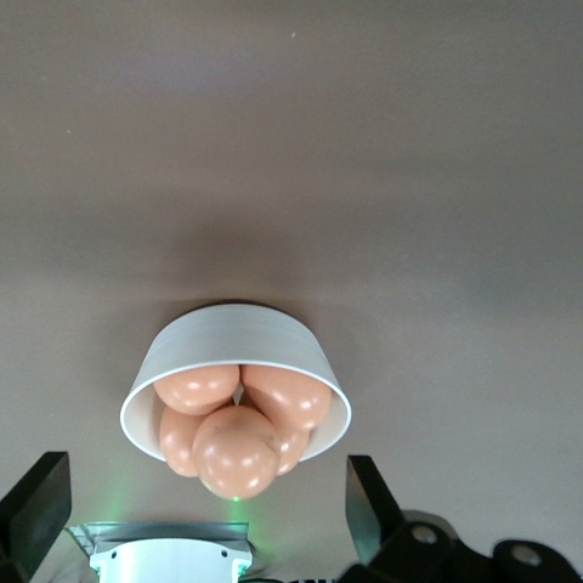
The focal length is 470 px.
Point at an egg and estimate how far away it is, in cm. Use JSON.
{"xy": [236, 451], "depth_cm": 20.8}
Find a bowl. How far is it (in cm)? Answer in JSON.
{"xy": [239, 335], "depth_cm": 21.4}
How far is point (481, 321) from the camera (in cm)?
25.5
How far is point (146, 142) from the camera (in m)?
0.173
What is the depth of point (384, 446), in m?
0.366
